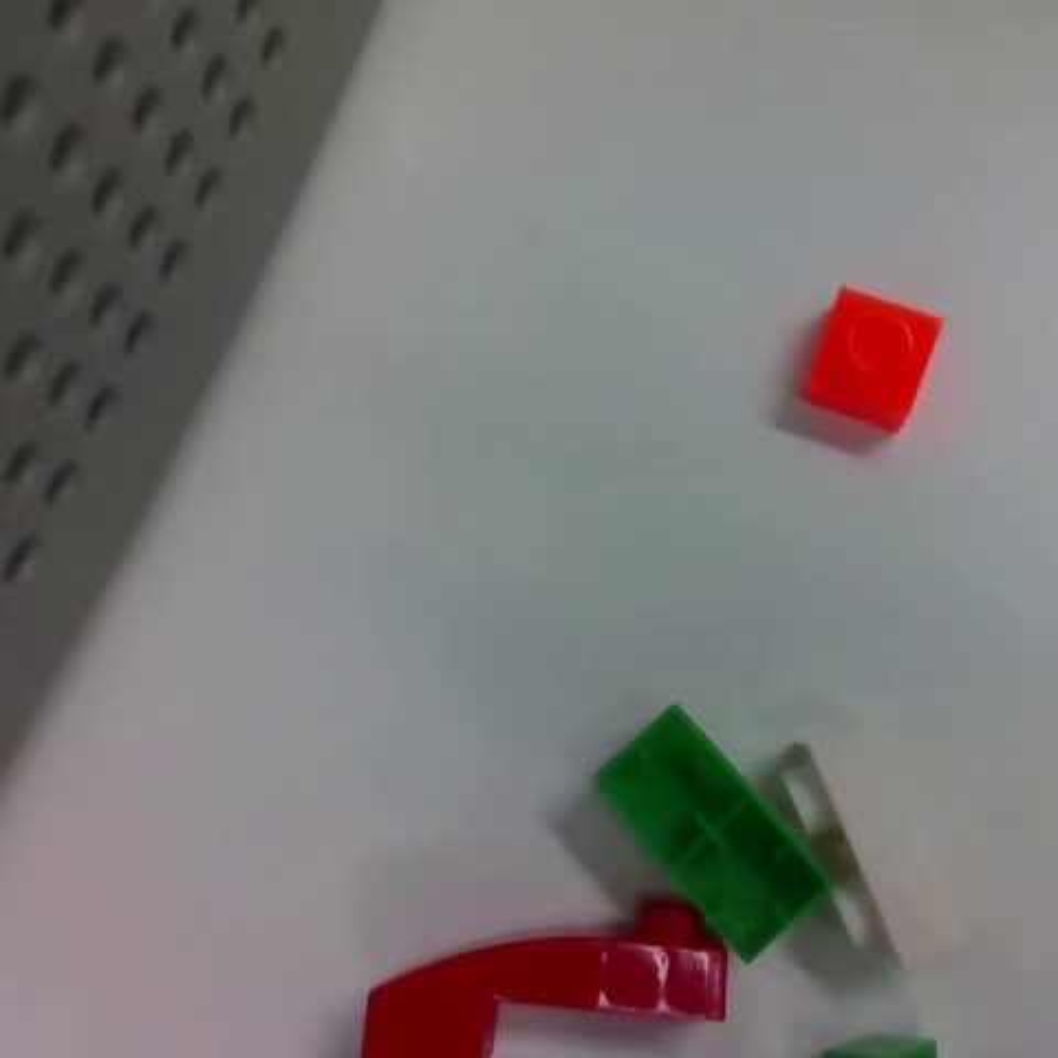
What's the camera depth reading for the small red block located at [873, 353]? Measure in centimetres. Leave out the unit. 19.2
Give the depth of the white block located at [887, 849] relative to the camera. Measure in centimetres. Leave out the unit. 17.7
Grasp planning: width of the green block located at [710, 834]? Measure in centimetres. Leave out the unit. 1.7
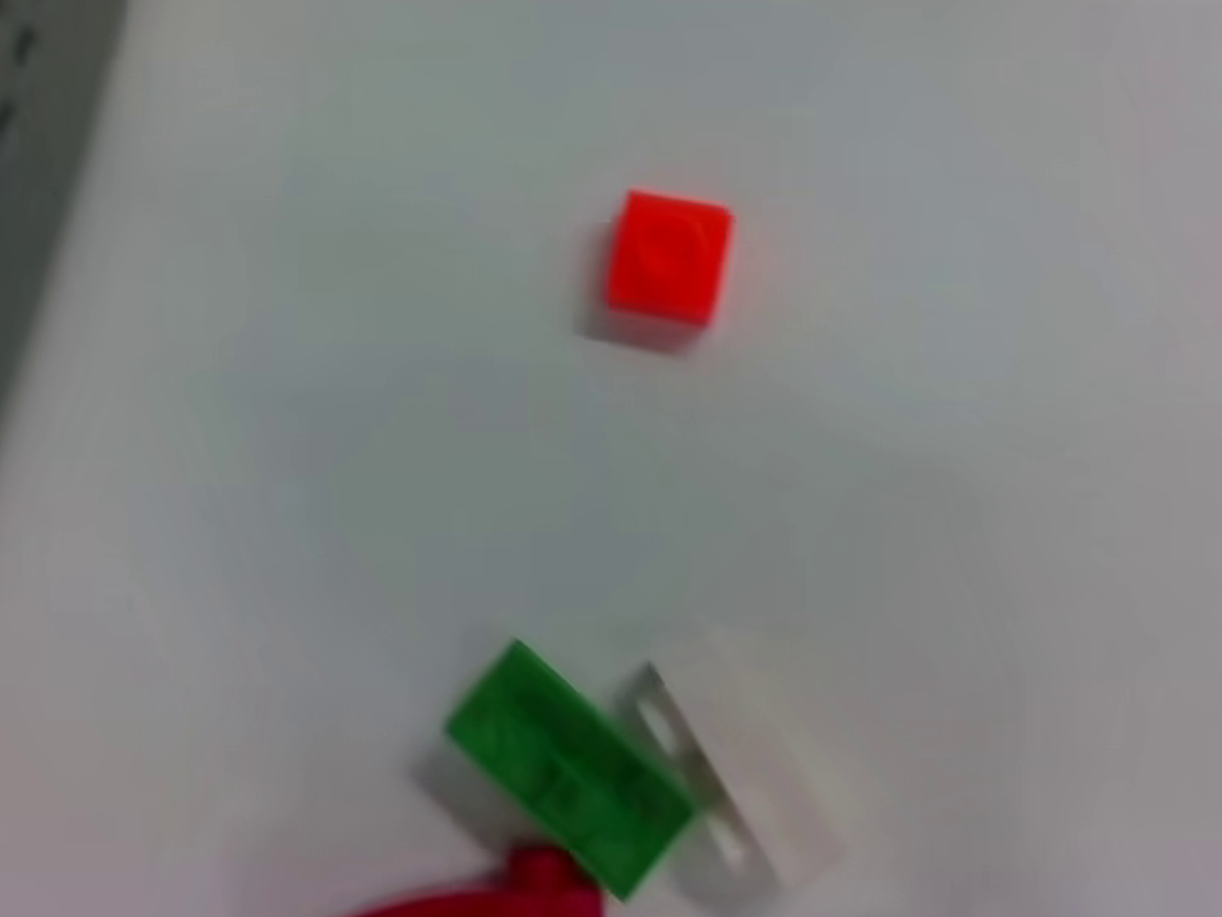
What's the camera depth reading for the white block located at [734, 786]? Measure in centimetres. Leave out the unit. 19.0
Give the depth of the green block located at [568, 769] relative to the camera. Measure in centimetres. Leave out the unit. 19.6
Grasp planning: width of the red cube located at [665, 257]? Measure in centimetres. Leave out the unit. 1.5
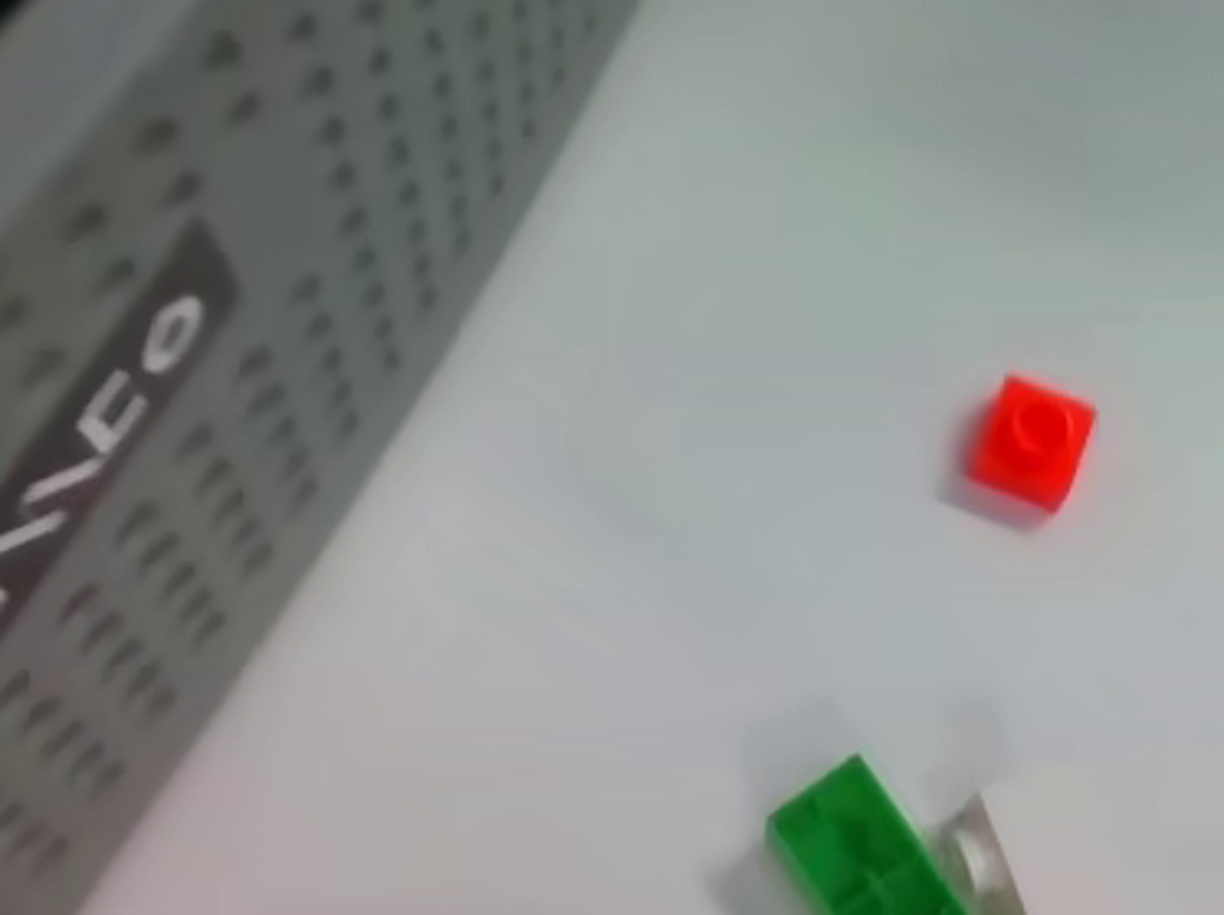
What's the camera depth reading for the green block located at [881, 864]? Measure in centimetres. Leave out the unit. 27.4
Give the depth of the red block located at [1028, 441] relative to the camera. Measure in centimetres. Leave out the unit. 30.5
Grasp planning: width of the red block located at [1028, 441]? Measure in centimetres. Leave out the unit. 1.7
